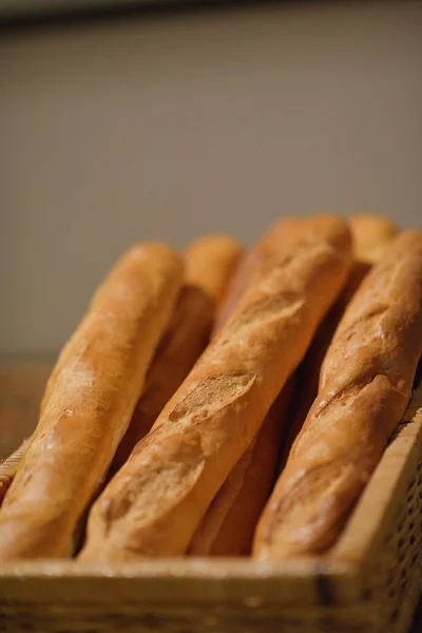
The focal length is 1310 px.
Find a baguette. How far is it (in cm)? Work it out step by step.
Location: (218, 406)
Endpoints: (111, 558), (345, 226)
Size in the image = sqrt((345 - 111)**2 + (558 - 226)**2) = 406 px
True size ~ 30.0 cm
Distance = focal length * true size / size in the image = 1310 * 30.0 / 406 = 96.8 cm
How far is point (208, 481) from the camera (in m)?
0.914
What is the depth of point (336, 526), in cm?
84.5
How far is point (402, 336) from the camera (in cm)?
102.2
